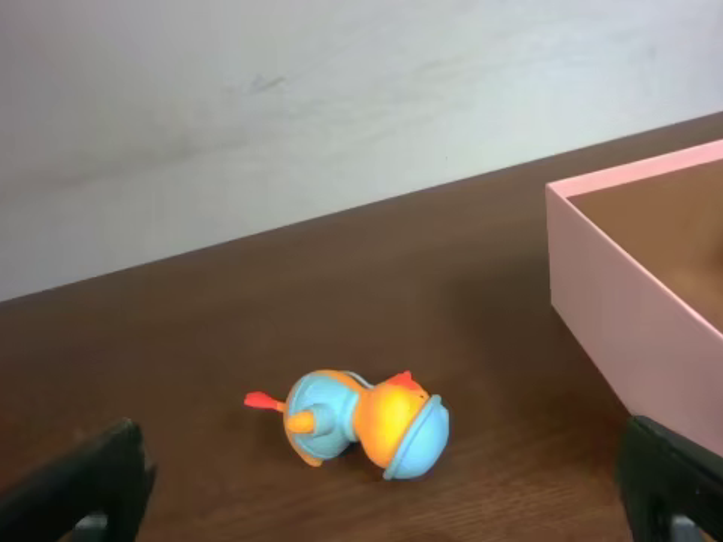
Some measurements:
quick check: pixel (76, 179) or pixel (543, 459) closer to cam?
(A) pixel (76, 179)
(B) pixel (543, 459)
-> B
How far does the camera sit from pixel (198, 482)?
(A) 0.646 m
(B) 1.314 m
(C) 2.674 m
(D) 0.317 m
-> D
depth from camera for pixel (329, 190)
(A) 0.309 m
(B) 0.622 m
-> B
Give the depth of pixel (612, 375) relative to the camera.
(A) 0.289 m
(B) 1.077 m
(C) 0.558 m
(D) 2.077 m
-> A
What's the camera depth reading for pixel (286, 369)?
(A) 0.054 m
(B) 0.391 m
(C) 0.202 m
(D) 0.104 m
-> B
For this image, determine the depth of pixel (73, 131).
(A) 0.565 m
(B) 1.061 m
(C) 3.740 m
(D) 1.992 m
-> A
